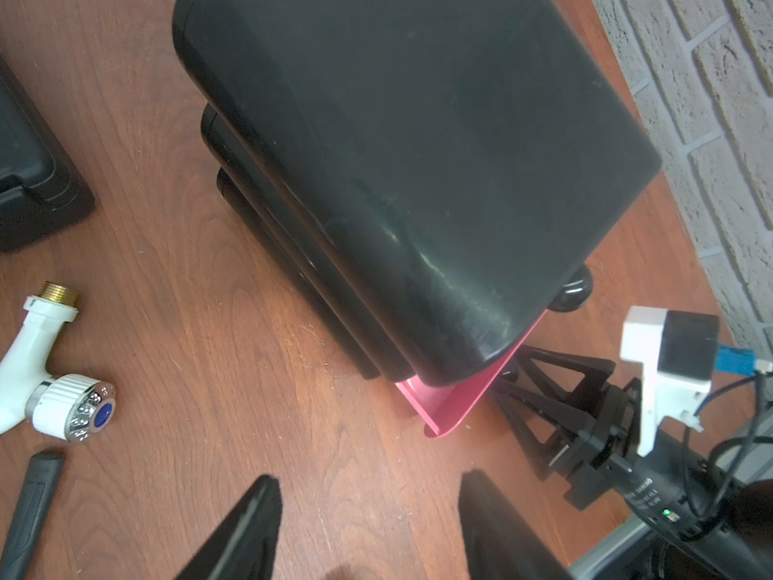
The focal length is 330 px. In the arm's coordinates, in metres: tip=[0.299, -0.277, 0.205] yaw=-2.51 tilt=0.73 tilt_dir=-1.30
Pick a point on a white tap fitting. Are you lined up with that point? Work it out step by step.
White tap fitting: pixel (69, 403)
Where the gripper would land if lowered vertically: (304, 406)
Offset right in the picture ≈ -0.152 m
Offset up in the picture ≈ 0.009 m
Picture right, in the arm's axes = (cos(yaw), sin(yaw)) = (cos(-2.51), sin(-2.51)) = (-0.807, -0.590)
Picture up, in the arm's axes = (-sin(yaw), cos(yaw)) = (0.590, -0.807)
Move = offset right · picture right + offset up · picture up = -0.152 · (-0.807, -0.590) + 0.009 · (0.590, -0.807) = (0.128, 0.082) m
Goal = tip + move = (0.299, -0.277) + (0.128, 0.082) = (0.427, -0.195) m
Distance to move = √(0.128² + 0.082²) = 0.152 m
Lined up (within 0.02 m)? 0.152 ≥ 0.02, so no
